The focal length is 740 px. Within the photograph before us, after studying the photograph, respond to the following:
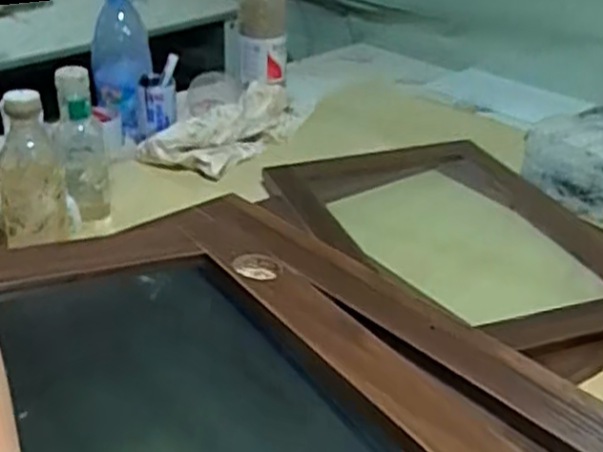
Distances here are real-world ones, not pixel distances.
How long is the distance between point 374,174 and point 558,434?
65.7cm

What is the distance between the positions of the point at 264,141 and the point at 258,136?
20mm

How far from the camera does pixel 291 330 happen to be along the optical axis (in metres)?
0.46

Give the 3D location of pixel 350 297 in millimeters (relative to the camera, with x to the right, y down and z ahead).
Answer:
(34, 49, 516)

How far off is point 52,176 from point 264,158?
13.51 inches

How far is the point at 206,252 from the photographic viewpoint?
0.53m

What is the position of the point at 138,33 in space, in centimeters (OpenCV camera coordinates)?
(-27.2, -32.2, 123.2)

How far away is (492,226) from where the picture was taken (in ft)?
3.46

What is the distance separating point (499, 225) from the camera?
1044 mm

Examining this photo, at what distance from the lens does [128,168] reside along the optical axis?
117.6cm

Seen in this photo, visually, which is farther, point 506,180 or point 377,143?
point 377,143

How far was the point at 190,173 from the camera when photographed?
1.12 m

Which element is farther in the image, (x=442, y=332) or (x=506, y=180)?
(x=506, y=180)

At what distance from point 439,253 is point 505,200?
0.22 metres

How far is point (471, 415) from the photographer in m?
0.42

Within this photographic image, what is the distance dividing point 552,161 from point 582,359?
0.36 metres

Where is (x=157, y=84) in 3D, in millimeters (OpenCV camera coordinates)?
(-231, -228, 1188)

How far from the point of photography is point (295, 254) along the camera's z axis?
0.55m

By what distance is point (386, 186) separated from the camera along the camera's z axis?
40.76 inches

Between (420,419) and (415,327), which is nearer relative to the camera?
(420,419)

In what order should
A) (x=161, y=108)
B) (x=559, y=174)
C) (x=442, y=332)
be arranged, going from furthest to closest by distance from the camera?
(x=161, y=108) > (x=559, y=174) > (x=442, y=332)

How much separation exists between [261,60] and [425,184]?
0.46 m

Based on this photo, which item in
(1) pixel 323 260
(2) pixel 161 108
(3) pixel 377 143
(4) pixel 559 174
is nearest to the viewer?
(1) pixel 323 260
